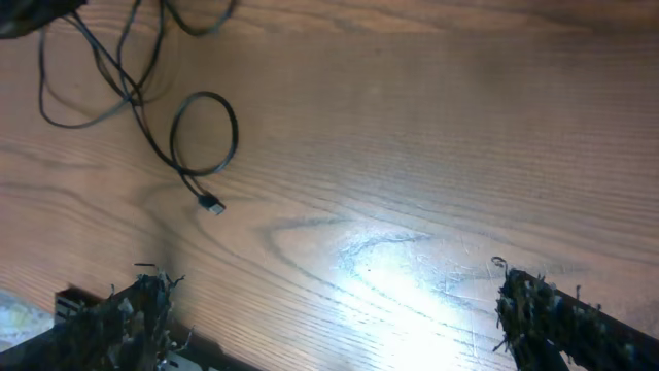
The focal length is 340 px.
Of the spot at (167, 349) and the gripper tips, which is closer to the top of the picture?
the gripper tips
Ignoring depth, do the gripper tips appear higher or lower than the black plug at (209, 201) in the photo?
lower
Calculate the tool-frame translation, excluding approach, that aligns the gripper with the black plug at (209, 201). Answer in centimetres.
left: 14.2 and down: 11.5
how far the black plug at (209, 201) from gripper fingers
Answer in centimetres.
33.7
